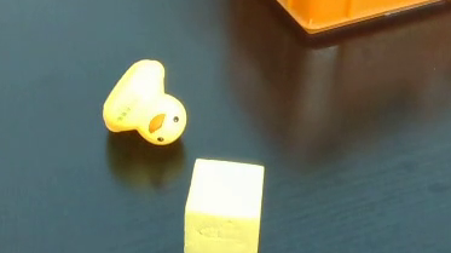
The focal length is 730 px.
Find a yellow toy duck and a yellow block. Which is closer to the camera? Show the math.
Yellow toy duck: pixel (138, 104), depth ~ 43.1 cm
Yellow block: pixel (226, 189), depth ~ 37.5 cm
Depths: 37.5 < 43.1
Closer to the camera: yellow block
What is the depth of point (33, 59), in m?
0.516
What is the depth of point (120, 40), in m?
0.540
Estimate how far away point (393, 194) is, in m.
0.428
